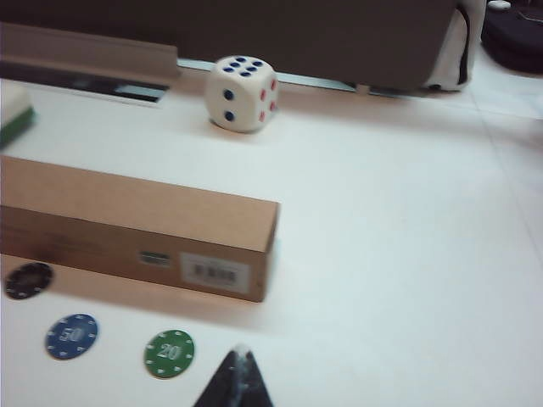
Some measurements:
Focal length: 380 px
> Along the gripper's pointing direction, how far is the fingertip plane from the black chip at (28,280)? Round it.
about 19 cm
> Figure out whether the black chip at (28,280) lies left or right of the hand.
left
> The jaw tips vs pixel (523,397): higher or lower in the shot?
higher
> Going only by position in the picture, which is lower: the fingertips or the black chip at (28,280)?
the fingertips
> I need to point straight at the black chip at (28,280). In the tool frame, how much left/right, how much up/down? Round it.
left by 22 cm; down by 16 cm
